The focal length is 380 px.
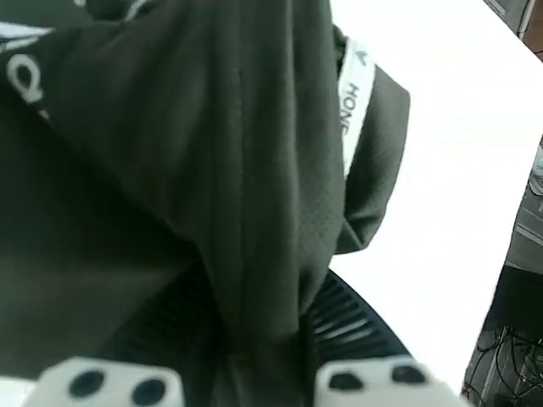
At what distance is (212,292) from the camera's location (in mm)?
108

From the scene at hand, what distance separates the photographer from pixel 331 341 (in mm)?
89

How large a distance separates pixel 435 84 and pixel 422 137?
45mm

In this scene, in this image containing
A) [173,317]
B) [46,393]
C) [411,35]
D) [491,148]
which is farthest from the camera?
[491,148]

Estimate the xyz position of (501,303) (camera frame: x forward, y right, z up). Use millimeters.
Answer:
(1136, 655, -294)

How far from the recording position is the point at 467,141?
336 mm

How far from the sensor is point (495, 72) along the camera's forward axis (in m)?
0.342

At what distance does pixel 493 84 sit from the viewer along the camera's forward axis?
1.123 feet

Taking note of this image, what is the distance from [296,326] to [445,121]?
0.278 m

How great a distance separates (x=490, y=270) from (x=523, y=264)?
107.3 centimetres

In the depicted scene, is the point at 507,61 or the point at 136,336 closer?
the point at 136,336

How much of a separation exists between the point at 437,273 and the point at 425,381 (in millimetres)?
283

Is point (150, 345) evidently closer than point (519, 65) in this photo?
Yes

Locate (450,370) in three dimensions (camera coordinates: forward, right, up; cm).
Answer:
(34.8, 15.5, -15.2)

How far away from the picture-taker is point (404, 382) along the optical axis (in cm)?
7.6

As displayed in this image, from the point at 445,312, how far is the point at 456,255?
0.169 feet

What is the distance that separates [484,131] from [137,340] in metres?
0.349

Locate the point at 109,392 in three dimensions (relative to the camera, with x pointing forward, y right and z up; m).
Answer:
(0.069, -0.031, -0.034)

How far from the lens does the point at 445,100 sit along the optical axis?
0.320 m

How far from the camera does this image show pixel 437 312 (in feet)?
1.107

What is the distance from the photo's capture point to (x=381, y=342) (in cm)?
8.7

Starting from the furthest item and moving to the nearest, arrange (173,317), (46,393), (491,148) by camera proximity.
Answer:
(491,148) → (173,317) → (46,393)

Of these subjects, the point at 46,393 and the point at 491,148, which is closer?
the point at 46,393
